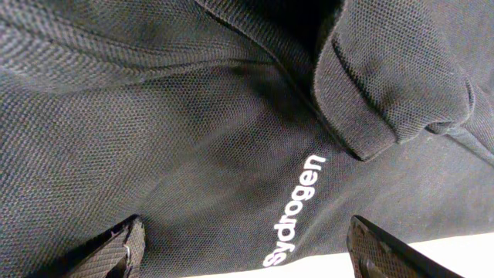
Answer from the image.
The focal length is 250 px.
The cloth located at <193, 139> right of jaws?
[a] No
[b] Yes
[a] No

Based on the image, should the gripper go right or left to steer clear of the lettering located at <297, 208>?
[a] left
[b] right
[a] left

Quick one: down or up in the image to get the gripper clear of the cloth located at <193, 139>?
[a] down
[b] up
[a] down

